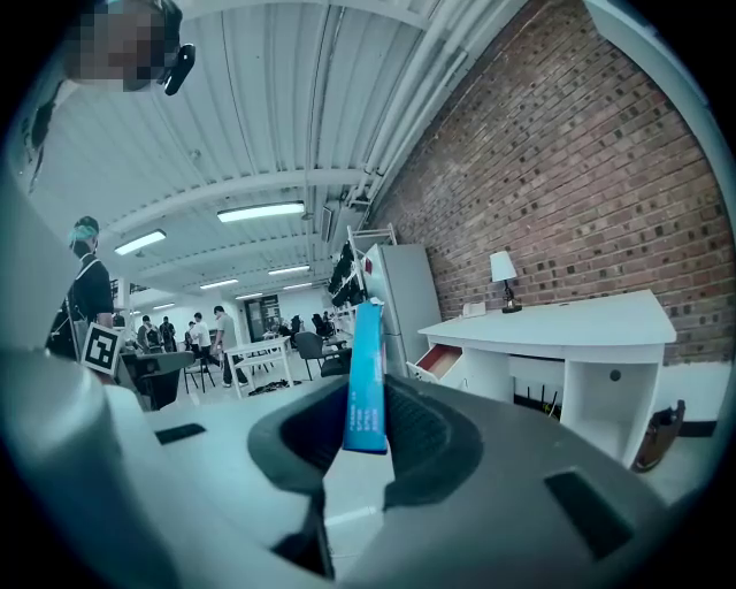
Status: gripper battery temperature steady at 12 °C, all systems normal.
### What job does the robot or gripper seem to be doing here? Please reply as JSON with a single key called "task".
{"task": "picking up and moving an item"}

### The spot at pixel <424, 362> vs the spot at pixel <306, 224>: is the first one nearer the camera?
Yes.

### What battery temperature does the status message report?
12 °C

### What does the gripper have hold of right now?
A slim blue box or packet.

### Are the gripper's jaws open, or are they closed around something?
The gripper is closed around an object.

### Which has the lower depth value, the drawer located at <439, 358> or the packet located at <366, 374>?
packet

